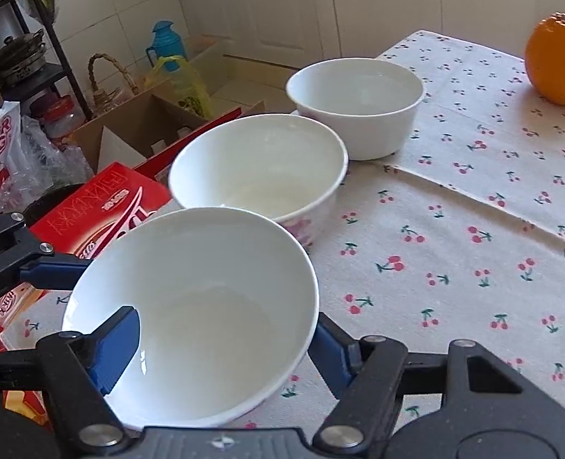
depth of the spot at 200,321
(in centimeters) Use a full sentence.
The depth of the spot at 200,321 is 17.5 cm.
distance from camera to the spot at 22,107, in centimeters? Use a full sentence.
The z-distance from the camera to the spot at 22,107 is 115.8 cm.
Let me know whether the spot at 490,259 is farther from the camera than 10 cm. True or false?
true
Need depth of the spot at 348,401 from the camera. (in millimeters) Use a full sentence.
The distance from the camera to the spot at 348,401 is 71 mm.
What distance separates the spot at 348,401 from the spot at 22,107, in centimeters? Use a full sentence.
A straight line from the spot at 348,401 to the spot at 22,107 would be 148.2 cm long.
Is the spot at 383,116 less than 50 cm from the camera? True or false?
true
